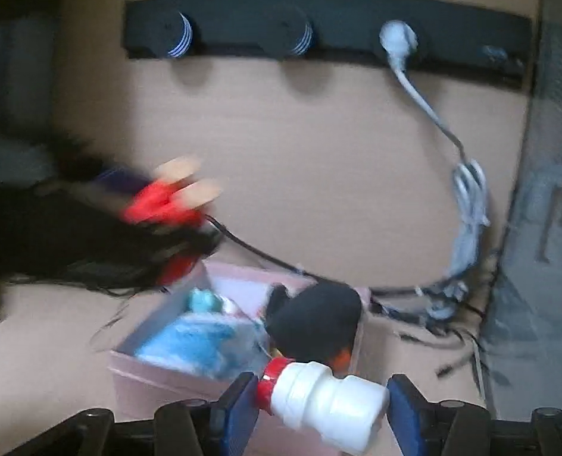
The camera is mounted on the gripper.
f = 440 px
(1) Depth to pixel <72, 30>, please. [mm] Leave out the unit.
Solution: 543
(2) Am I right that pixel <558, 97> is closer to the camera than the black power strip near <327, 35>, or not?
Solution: Yep
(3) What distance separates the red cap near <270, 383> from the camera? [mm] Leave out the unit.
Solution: 135
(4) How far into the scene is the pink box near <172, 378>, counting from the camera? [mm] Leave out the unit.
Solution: 313
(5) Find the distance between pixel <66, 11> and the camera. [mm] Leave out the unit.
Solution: 537
